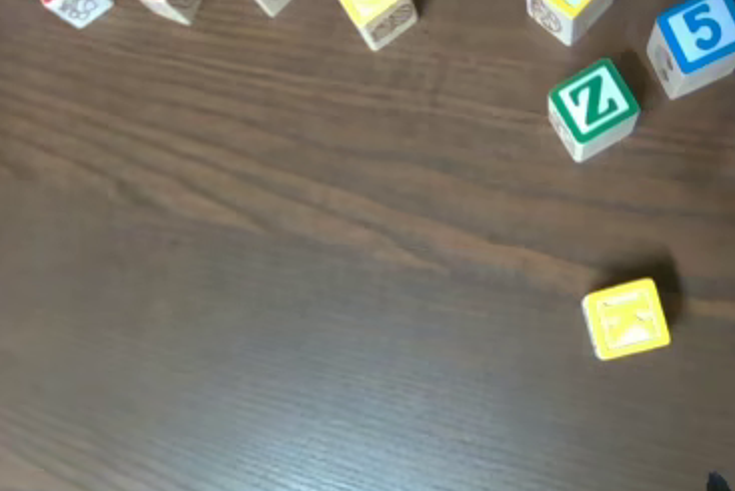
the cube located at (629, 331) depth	286 mm
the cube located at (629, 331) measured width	31 mm
